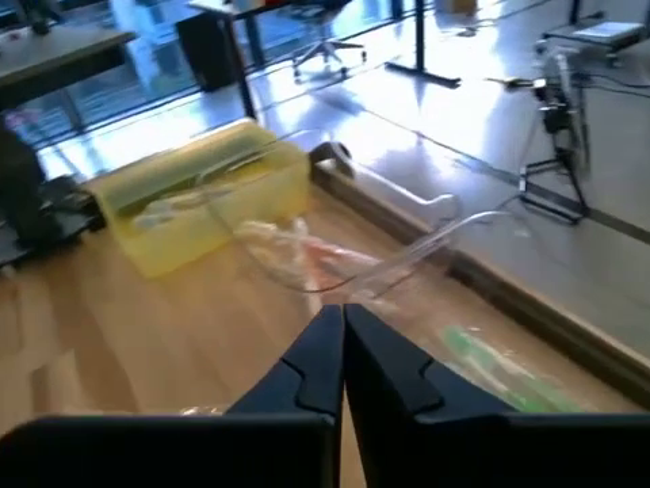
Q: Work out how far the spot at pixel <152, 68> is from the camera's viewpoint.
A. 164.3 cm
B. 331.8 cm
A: B
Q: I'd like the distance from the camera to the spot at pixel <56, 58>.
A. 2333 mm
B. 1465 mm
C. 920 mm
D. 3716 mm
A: C
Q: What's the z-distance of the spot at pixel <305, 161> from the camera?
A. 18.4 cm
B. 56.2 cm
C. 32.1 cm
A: B
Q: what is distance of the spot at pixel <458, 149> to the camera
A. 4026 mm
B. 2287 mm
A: B
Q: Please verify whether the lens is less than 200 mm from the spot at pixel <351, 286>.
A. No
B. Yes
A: A
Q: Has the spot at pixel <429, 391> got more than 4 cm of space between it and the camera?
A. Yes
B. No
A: A
